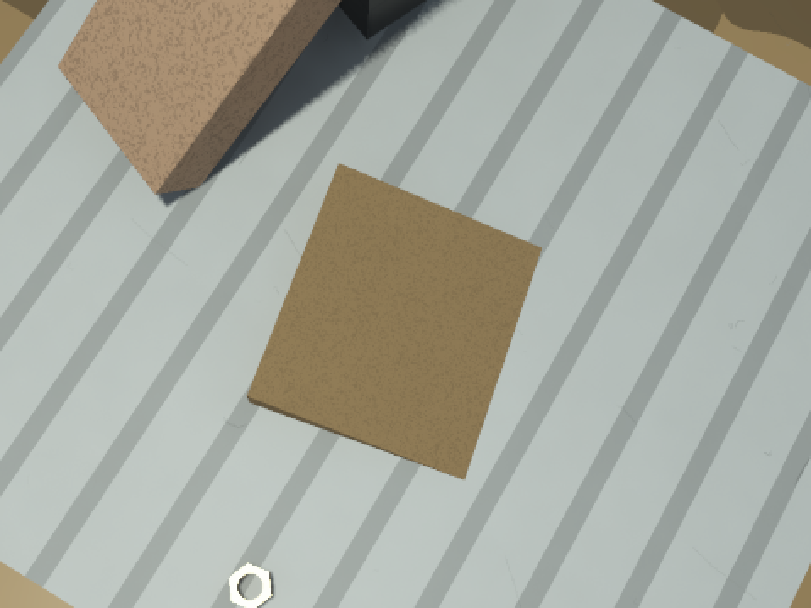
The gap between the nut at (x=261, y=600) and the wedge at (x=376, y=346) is 0.063 m.
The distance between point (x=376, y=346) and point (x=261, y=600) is 0.115 m.
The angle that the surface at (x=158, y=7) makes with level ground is 44°.
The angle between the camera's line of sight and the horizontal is 74°.
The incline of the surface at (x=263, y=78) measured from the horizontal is 90°.
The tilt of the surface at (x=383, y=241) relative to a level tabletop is 9°.
